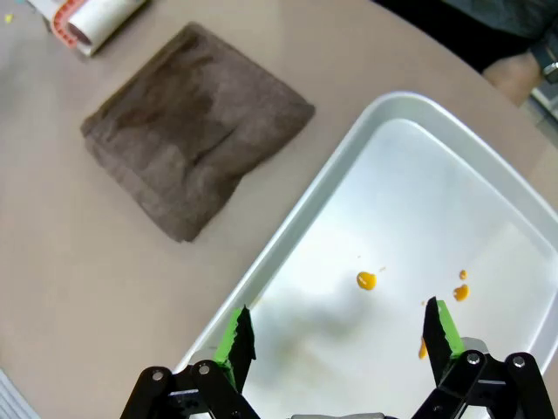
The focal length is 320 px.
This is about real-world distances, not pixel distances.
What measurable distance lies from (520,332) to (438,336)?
23.0 cm

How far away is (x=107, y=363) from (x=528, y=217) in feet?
1.377

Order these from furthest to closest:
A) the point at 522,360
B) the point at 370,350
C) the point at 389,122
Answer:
the point at 389,122, the point at 370,350, the point at 522,360

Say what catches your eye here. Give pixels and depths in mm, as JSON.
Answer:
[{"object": "metal tray", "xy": [384, 113], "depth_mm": 251}, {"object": "folded brown cloth", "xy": [196, 140], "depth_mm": 253}]

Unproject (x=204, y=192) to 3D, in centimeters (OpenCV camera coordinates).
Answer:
(-5.4, -2.1, 24.3)

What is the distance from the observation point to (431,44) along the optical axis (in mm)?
277

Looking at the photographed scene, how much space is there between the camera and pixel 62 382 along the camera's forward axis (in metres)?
0.232

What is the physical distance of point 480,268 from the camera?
0.787ft

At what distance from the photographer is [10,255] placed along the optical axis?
25.3 centimetres

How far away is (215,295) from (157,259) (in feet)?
0.187

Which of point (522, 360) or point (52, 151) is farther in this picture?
point (52, 151)

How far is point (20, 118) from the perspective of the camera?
27.8 cm

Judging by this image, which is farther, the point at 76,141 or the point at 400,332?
the point at 76,141

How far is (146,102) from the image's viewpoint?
26.1 centimetres

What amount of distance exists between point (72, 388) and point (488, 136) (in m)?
0.476

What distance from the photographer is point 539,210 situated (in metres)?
0.236

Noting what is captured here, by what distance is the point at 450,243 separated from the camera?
0.802 ft

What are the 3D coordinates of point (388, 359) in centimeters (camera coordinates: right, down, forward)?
(9.3, 11.4, 23.1)
